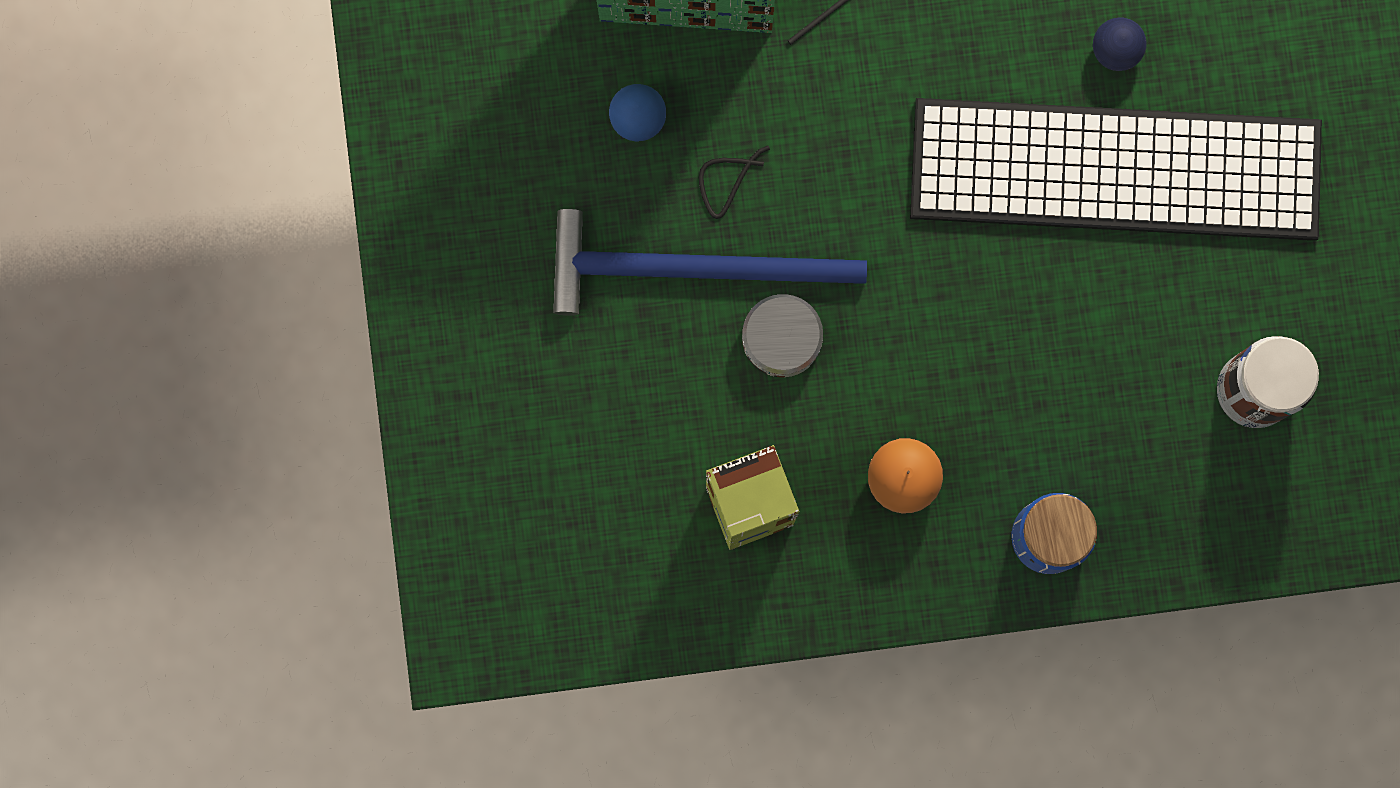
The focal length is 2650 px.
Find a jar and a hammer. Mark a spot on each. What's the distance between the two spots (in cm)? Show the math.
Jar: at (1267, 382), depth ≈ 268.1 cm
Hammer: at (679, 265), depth ≈ 280.7 cm
Gap across the image ≈ 60.8 cm
Depth gap = 280.7 - 268.1 = 12.6 cm
Straight-line distance = sqrt(gap across the image^2 + depth gap^2) = sqrt(60.8^2 + 12.6^2) = 62.1 cm
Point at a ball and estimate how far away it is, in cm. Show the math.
Pixel: (1119, 44)
Edges: (1120, 17), (1120, 70)
Apparent size = 70 - 17 = 53 px
Real size ≈ 5.6 cm
Distance from the camera = focal length * real size / apparent size = 2650 * 5.6 / 53 = 280.0 cm
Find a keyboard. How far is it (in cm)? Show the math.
Pixel: (1116, 169)
Edges: (913, 158), (1319, 180)
Apparent size = sqrt((1319 - 913)^2 + (180 - 158)^2) = 407 px
Real size ≈ 43.3 cm
Distance from the camera = focal length * real size / apparent size = 2650 * 43.3 / 407 = 281.9 cm
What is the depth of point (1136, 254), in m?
2.83
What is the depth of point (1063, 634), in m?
3.42
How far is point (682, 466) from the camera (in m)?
2.81
